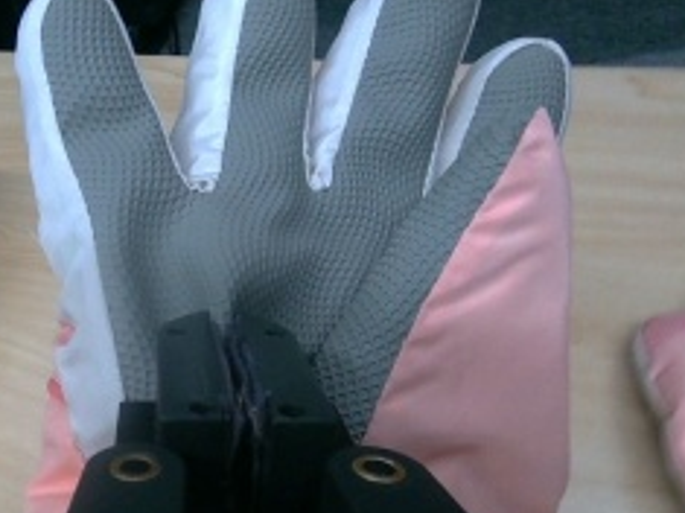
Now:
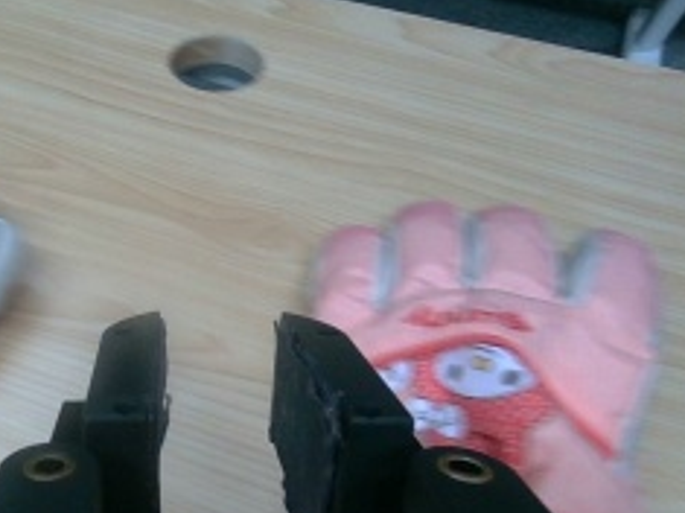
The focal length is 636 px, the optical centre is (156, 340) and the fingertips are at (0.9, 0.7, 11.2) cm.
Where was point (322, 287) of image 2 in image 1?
[665, 388]
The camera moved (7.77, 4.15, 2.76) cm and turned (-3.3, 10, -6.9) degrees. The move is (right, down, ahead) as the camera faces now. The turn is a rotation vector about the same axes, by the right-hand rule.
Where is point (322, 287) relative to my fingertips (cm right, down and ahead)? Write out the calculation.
Match in image 1: (665, 388)
Lens distortion: small
With the camera's turn undone = (665, 388) rotated by (3.3, -10, 6.9) degrees = (496, 396)
Shift in x = 496 - 322 = 174 px
Pixels from centre = 496 - 156 = 340 px
Depth = (focal length × move right - pixels from centre × move ahead) / shift = (636 × 7.77 - 340 × 2.76) / 174 = (4941.72 - 938.4) / 174 = 4003.32 / 174 = 23.0 cm
Right of the camera = (x - centre x) × depth / focal length = (322 - 156) × 23.0 / 636 = 6.0 cm
Down from the camera = (y - centre y) × depth / focal length = (287 - 340) × 23.0 / 636 = -1.9 cm
From the fingertips = (right, down, depth) - fingertips = (6.0, -1.9, 23.0) - (0.9, 0.7, 11.2) = (5.1, -2.6, 11.8) cm
Would the fingertips close on that exact spot? no
